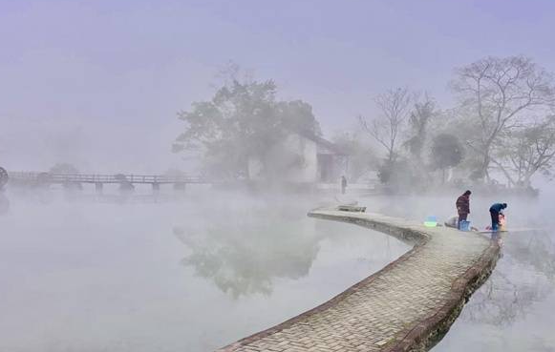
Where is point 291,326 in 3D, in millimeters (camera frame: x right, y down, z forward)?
(189, 1985, 6841)

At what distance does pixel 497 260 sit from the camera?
13.1 m

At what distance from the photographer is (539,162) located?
136 feet

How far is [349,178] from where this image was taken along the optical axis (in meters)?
63.1

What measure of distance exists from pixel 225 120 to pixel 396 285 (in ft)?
123

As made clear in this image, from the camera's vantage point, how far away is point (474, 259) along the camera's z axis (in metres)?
11.5

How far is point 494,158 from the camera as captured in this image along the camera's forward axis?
143 ft

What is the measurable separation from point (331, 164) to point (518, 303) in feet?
130

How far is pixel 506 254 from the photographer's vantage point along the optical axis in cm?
1421

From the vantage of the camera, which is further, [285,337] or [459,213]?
[459,213]

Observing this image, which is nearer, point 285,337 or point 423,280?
point 285,337

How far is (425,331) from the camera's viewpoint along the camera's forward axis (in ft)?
21.8

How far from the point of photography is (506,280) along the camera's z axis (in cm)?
1102

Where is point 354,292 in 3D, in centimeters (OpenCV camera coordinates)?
(130, 196, 873)

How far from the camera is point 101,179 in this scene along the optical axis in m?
52.2

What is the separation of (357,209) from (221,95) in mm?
23776

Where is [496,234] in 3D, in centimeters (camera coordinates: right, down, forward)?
(742, 198, 1752)

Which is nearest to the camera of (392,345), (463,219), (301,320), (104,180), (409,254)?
(392,345)

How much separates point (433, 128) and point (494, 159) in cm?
670

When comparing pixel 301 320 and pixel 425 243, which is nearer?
pixel 301 320

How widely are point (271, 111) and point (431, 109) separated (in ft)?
44.4

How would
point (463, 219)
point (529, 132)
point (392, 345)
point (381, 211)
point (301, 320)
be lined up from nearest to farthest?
point (392, 345) < point (301, 320) < point (463, 219) < point (381, 211) < point (529, 132)

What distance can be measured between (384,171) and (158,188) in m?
22.8
